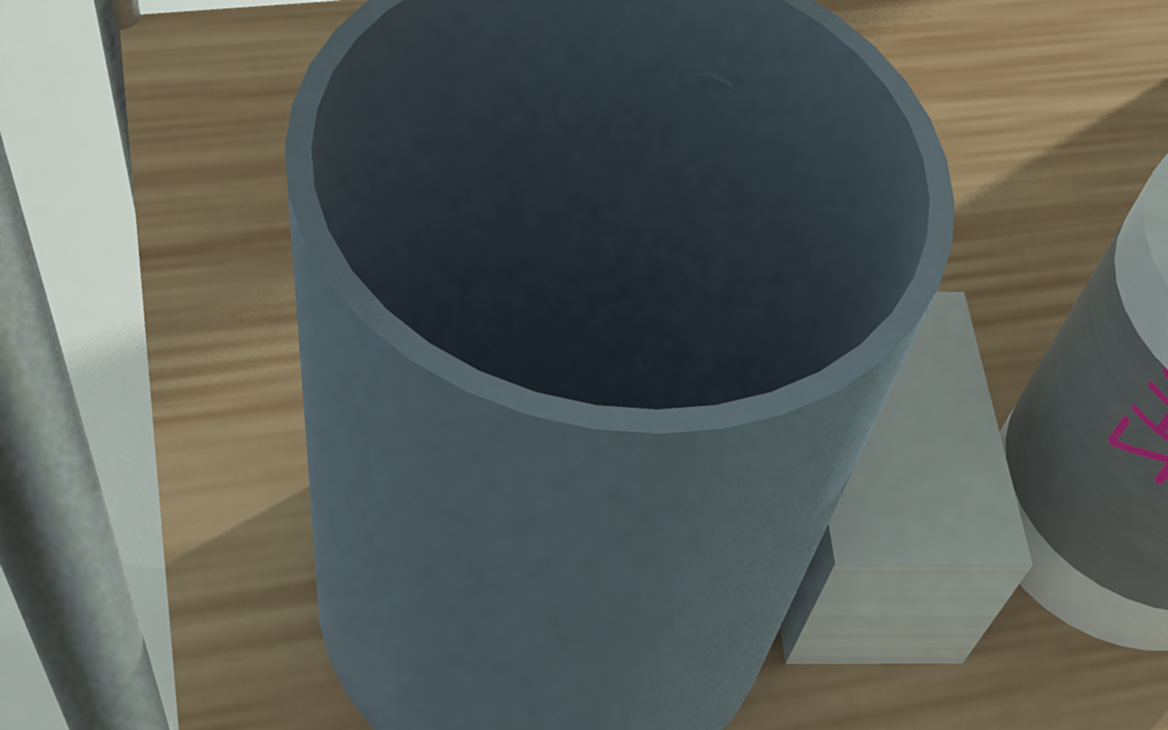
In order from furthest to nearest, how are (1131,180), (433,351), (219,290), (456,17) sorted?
(1131,180) > (219,290) > (456,17) > (433,351)

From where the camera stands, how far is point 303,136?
0.581ft

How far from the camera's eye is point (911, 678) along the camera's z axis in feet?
0.869

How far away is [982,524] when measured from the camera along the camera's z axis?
242 millimetres

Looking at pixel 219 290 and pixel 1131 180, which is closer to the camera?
pixel 219 290

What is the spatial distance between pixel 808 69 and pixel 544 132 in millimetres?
44

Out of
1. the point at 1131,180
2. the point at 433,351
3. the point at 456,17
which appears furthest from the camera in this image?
the point at 1131,180

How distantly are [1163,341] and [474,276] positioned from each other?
10.7 centimetres

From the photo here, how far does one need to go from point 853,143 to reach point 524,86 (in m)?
0.049

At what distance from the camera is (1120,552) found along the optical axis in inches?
10.00

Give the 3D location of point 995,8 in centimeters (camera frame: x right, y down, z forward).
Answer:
(10.1, -8.7, 37.4)

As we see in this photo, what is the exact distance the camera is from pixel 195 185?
0.313 metres

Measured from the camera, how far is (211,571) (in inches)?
10.34

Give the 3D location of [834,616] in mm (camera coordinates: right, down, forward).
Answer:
(41, 41, 250)

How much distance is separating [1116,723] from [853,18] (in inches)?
7.05

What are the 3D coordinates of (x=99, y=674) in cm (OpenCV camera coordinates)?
(-4.4, 2.8, 14.0)

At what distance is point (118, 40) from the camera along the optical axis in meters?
0.340

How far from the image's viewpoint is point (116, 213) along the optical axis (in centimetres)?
65.6

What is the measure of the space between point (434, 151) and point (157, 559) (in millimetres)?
381

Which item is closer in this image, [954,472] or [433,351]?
[433,351]

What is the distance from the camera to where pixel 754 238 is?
0.233 metres

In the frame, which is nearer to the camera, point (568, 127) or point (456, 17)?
point (456, 17)

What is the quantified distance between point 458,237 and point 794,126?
5.8cm
